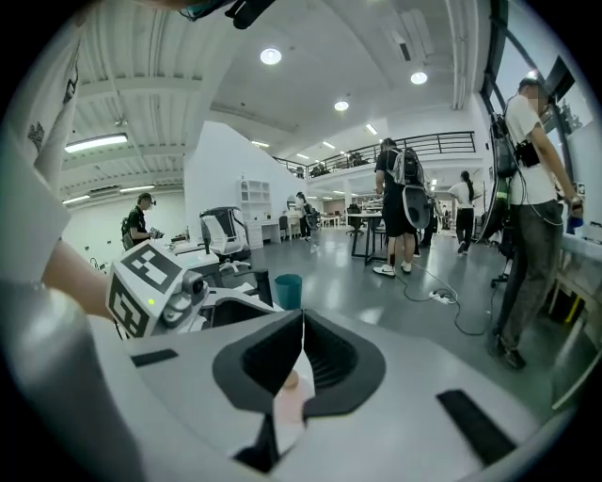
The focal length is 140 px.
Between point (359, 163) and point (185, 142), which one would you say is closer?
point (185, 142)

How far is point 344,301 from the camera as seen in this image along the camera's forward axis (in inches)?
51.15

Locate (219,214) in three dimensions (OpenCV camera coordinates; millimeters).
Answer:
(-1538, -502, 2375)

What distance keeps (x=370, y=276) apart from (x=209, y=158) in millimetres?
4155

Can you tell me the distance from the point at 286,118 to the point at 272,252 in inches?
264.87

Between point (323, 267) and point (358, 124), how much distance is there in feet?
22.740

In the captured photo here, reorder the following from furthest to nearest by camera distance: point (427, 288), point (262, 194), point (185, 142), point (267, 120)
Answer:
point (267, 120), point (262, 194), point (185, 142), point (427, 288)

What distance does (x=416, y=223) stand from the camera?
48.71 inches

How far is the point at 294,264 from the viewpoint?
247.4cm

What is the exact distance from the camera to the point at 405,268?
1.671 metres

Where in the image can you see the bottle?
(287, 397)

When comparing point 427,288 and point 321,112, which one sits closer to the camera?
point 427,288

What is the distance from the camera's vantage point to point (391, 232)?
1542mm

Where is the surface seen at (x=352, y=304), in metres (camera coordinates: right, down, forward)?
(0.464, 0.598, 1.244)

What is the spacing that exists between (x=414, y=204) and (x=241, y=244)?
2330mm

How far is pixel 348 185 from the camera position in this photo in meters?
5.971

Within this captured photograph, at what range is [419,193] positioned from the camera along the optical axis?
4.018 ft

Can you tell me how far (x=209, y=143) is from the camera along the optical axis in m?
2.752
